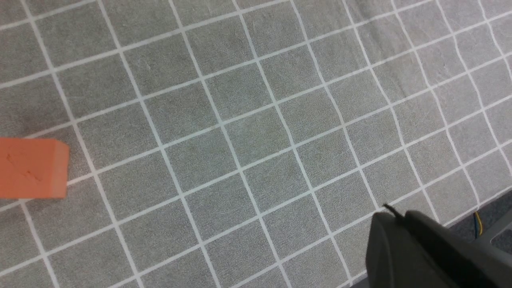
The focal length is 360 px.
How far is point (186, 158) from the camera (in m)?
0.274
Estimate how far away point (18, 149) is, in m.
0.212
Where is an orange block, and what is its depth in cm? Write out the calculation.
Location: (30, 168)
Endpoints: (34, 138), (34, 198)
Apparent size = 198 - 138 = 60 px
True size ~ 3.5 cm
Distance from the camera = focal length * true size / apparent size = 360 * 3.5 / 60 = 21.0 cm
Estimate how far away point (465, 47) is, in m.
0.362
